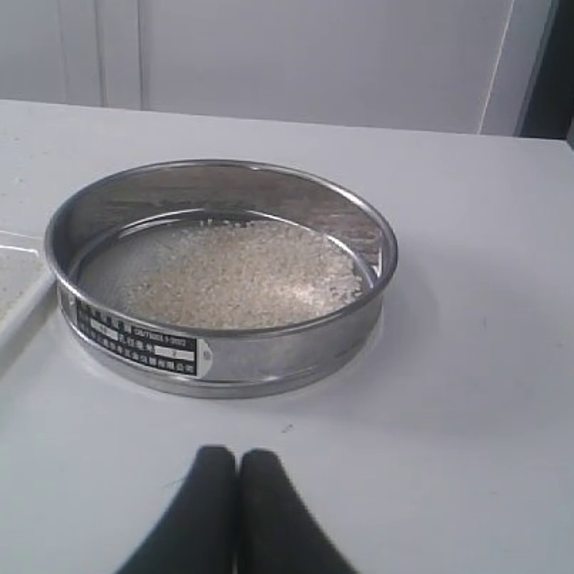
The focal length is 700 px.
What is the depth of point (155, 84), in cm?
105.9
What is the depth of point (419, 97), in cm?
104.9
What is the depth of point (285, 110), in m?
1.07
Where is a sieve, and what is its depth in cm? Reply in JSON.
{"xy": [111, 234], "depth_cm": 48.0}
